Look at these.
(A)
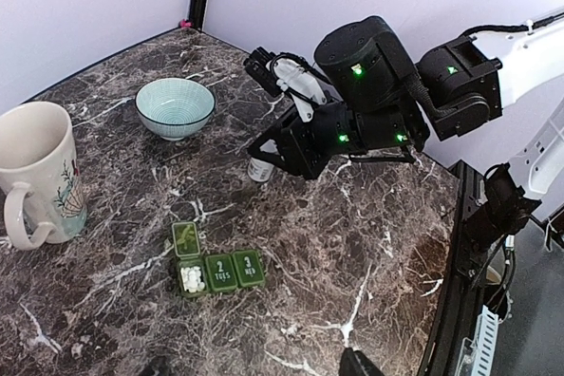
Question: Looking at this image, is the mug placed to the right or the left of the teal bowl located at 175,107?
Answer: Left.

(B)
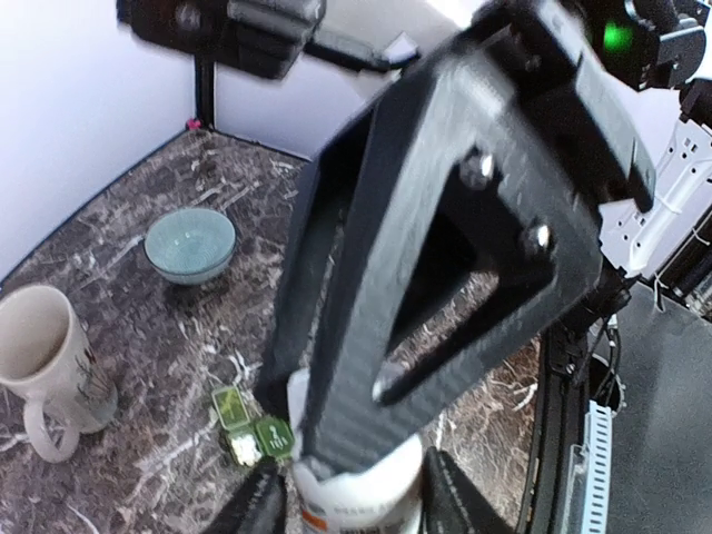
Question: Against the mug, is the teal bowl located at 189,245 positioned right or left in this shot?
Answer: Right.

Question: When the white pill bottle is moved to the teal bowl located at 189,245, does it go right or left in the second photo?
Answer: Left.

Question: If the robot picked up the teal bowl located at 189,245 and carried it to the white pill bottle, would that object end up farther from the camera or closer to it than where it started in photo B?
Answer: Closer.

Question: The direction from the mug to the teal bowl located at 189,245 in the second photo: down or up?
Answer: Up.

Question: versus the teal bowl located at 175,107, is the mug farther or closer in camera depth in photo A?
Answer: Closer.

